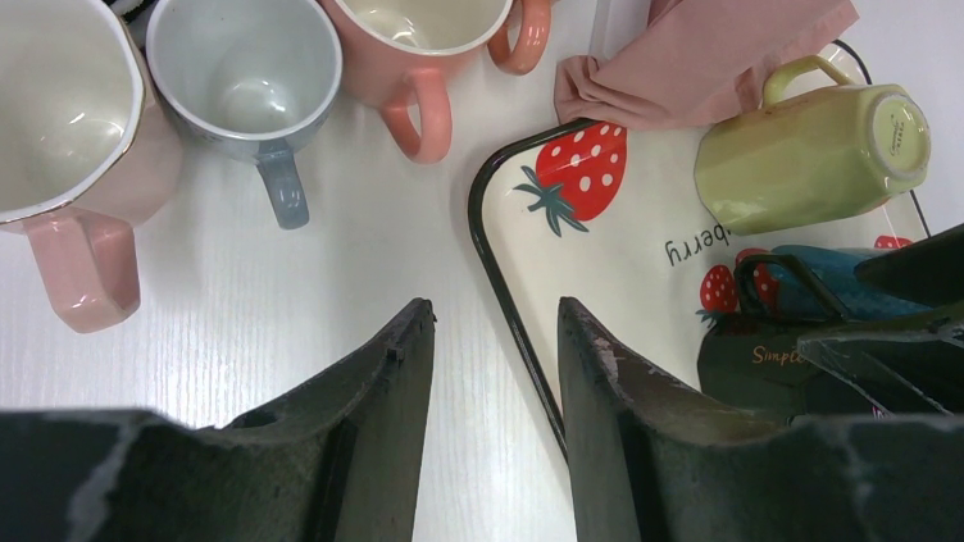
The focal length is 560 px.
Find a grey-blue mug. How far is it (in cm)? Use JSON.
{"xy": [241, 39], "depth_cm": 24.8}
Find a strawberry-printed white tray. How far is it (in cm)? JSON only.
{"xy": [595, 228], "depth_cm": 34.8}
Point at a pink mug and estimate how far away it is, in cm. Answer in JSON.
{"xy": [63, 141], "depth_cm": 25.7}
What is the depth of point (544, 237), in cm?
33.5
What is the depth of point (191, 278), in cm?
27.0
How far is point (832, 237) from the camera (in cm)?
41.8
